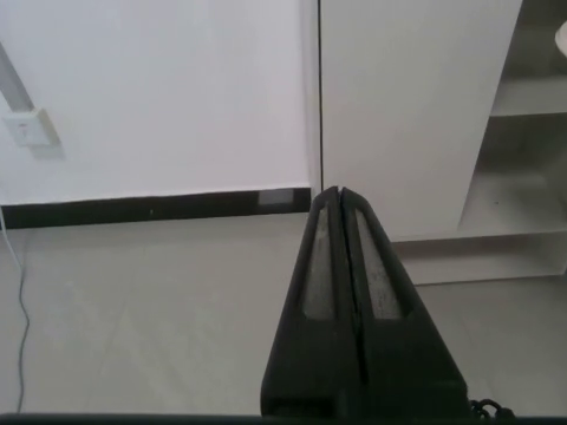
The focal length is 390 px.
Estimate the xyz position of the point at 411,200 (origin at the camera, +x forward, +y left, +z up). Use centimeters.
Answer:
(61.7, -20.9, 2.1)

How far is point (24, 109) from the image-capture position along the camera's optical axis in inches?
30.12

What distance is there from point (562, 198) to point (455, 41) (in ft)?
1.385

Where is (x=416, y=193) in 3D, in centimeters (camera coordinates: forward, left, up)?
(60.8, -21.4, 3.2)

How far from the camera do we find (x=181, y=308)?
2.485 feet

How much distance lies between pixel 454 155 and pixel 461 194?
0.264 ft

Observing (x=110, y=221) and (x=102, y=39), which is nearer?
(x=102, y=39)

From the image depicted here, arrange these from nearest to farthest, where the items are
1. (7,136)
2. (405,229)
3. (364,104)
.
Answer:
(364,104), (405,229), (7,136)

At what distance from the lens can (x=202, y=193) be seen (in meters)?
0.895

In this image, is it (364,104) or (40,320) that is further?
(40,320)

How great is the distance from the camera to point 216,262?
0.832 m

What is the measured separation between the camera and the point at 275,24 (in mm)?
688

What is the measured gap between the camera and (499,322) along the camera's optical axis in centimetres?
68.8

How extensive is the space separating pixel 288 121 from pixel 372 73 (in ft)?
1.089

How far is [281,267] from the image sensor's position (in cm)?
81.1

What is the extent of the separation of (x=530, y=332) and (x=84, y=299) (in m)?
0.862

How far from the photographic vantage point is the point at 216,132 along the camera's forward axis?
0.813 meters

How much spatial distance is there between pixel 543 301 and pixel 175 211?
2.669 ft

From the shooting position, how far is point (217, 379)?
65.0 centimetres

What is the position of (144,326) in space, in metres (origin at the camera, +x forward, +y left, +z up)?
(0.733, 0.261, -0.214)

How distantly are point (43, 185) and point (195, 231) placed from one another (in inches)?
13.75

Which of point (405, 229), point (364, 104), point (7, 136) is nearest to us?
point (364, 104)

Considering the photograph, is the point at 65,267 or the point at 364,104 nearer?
the point at 364,104
